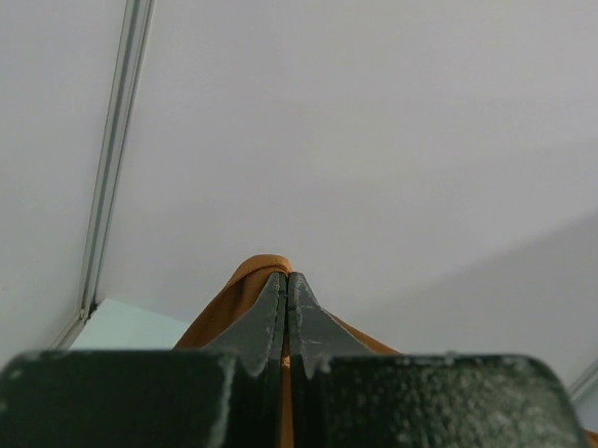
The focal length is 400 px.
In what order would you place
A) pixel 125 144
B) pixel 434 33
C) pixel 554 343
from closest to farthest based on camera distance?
1. pixel 434 33
2. pixel 125 144
3. pixel 554 343

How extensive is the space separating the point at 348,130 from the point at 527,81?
319 millimetres

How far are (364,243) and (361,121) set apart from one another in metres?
0.253

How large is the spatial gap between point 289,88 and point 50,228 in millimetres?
457

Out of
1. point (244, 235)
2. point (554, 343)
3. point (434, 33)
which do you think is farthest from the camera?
point (554, 343)

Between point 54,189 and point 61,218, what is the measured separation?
0.072m

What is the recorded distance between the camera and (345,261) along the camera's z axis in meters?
0.863

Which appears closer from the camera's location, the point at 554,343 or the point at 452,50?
the point at 452,50

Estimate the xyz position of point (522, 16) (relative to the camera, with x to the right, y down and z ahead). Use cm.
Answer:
(36.3, -33.6, 65.9)

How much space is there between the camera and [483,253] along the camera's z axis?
2.806ft

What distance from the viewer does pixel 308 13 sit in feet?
2.155

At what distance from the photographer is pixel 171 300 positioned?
2.963 feet

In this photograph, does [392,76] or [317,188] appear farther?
[317,188]

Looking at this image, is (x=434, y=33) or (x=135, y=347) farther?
(x=135, y=347)

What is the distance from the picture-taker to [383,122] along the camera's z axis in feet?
2.414

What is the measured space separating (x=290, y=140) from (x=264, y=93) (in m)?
0.097

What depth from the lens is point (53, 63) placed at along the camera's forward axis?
48.8 centimetres

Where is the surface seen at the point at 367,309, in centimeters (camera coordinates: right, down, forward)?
(15.7, 19.5, 91.5)

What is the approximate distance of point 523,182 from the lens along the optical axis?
787 mm

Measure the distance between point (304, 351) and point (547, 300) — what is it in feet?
3.334

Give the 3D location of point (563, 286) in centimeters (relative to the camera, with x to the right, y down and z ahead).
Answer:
(59.0, 14.0, 89.3)

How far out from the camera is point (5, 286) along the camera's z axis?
0.542m

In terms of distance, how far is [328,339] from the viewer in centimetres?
8.5
